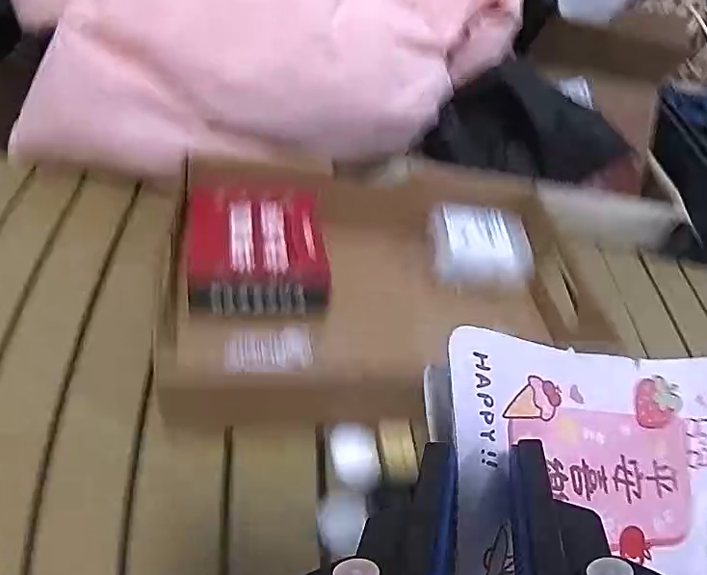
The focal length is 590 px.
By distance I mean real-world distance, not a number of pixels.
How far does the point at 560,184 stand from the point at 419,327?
0.272 m

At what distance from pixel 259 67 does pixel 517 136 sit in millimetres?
280

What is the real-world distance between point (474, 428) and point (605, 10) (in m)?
0.960

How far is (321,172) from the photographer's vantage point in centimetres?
47.4

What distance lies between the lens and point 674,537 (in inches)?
5.21

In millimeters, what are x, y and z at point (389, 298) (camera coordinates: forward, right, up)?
(471, 28, -8)

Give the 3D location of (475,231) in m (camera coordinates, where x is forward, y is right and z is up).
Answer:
(0.484, 0.100, 0.047)

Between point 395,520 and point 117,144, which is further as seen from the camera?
point 117,144

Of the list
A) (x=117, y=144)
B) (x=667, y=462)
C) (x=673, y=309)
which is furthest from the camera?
(x=673, y=309)

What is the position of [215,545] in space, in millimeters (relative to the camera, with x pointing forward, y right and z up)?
(305, -83, -141)

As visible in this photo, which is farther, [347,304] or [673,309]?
[673,309]

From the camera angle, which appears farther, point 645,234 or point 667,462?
point 645,234

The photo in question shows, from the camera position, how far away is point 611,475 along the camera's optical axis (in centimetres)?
13.6

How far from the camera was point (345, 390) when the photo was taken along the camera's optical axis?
33.5cm

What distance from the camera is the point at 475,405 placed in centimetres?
13.1

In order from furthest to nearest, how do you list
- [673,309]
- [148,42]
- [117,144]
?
[673,309]
[117,144]
[148,42]

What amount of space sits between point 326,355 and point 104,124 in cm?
27.1

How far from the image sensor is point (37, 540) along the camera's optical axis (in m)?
0.281

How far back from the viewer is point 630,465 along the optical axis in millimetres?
139

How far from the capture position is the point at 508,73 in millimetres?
558

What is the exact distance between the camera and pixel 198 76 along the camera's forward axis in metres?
0.450

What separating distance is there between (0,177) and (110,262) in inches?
6.87

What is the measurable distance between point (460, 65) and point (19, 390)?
50.8cm
